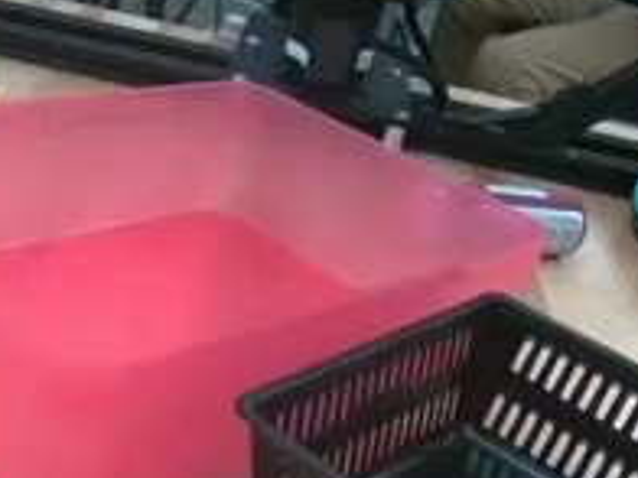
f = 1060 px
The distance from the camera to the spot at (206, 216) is 22.1 inches.
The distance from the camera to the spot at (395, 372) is 14.8 inches.
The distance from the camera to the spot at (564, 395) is 15.9 inches.
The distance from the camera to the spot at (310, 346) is 13.9 inches.
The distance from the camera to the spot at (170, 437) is 12.8 inches.
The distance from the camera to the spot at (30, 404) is 11.7 inches.
